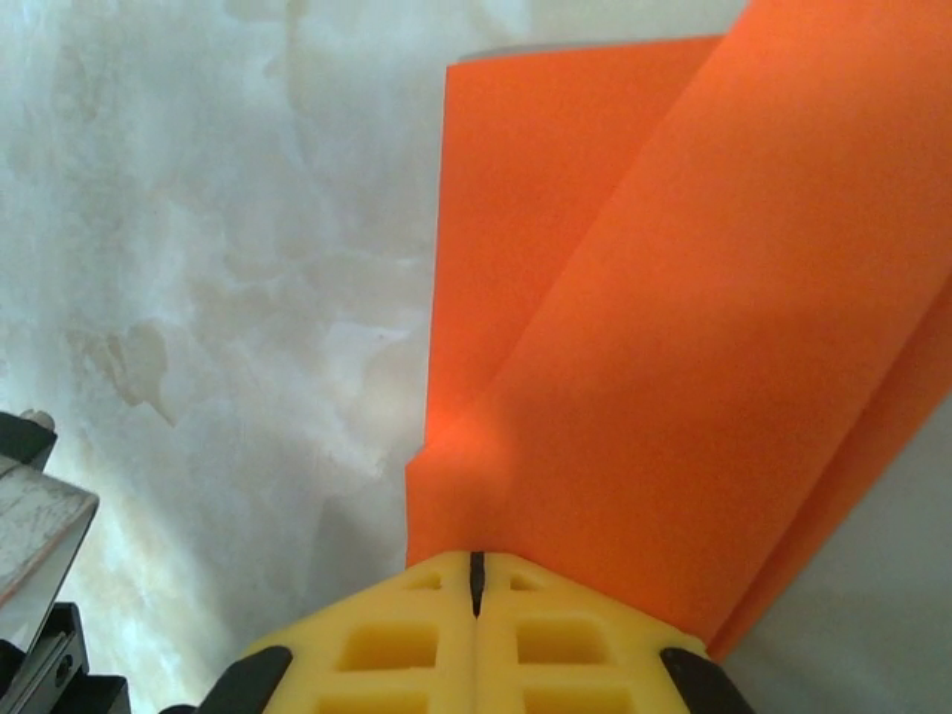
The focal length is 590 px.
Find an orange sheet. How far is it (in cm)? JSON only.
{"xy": [738, 304], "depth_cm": 6.4}
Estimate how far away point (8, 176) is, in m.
0.226
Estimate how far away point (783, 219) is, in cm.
6.1
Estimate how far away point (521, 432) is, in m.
0.083
